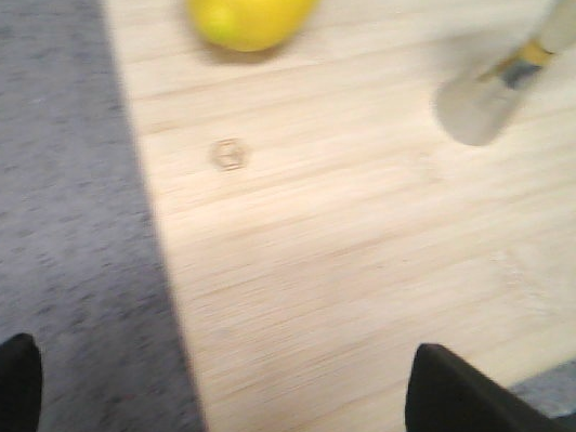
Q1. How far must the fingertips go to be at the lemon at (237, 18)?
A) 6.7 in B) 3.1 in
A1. A

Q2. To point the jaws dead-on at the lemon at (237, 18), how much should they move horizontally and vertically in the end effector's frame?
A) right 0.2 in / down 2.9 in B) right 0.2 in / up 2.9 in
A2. B

